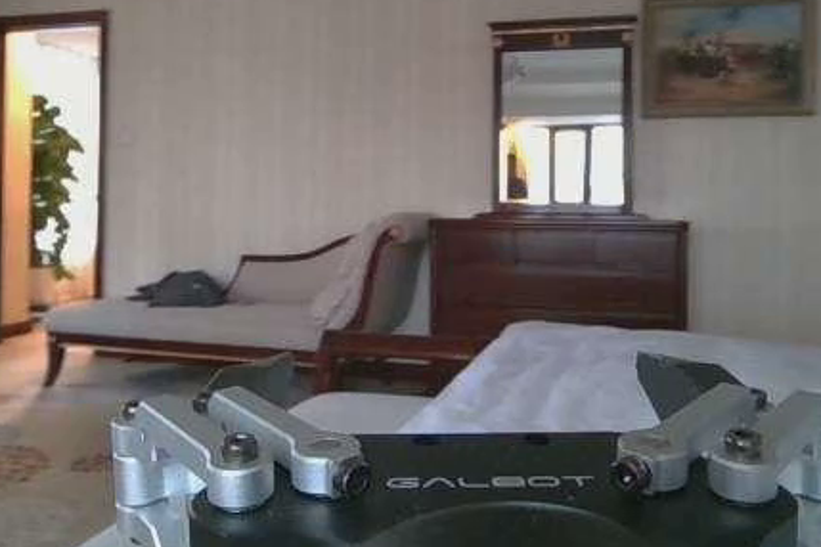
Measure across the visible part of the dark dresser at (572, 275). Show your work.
Actual size: about 113.5 cm
Edge pixels: (431, 275), (686, 275)
Size in the image = 686 - 431 = 255 px
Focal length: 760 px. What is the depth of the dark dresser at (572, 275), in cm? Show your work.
Distance = focal length * actual size / size in the image = 760 * 113.5 / 255 = 338.3 cm
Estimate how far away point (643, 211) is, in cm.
375.6
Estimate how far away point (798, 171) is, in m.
3.588
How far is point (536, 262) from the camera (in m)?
3.421
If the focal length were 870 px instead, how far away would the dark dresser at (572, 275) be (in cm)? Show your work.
Distance = focal length * actual size / size in the image = 870 * 113.5 / 255 = 387.2 cm
